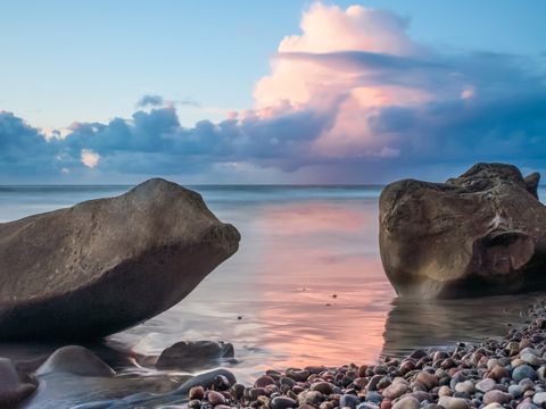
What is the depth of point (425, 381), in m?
4.340
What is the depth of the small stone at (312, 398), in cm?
424.6
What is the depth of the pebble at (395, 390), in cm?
417.6
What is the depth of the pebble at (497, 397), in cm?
381.4
